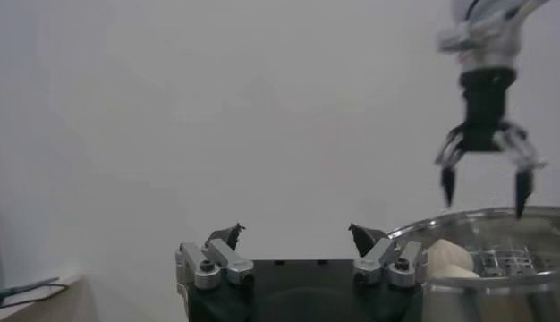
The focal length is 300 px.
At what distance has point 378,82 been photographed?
2.215 ft

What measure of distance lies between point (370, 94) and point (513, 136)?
0.353 m

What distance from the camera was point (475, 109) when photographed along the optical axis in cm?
39.1

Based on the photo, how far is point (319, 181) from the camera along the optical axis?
27.00 inches

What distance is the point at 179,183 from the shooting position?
0.696 m

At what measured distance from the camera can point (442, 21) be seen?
668 millimetres

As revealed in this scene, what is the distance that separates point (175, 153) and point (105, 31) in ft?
1.094

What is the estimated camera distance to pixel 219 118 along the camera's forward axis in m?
0.687

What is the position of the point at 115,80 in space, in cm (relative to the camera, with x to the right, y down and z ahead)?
(-39.0, -19.0, 69.6)

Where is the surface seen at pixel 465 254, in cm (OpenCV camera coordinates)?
(28.9, 14.5, 45.2)

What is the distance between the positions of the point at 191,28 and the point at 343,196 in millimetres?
526

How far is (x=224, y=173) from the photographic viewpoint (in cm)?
69.1

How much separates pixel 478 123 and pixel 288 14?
1.542 ft

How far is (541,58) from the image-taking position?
0.704m

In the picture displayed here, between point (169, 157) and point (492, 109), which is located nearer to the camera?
point (492, 109)

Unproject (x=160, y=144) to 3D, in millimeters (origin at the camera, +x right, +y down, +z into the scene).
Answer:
(-283, -39, 695)

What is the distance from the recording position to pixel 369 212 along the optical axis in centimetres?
69.0

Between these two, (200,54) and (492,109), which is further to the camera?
(200,54)

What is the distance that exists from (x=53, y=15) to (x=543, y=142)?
122.5 cm

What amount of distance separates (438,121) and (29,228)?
102.1cm
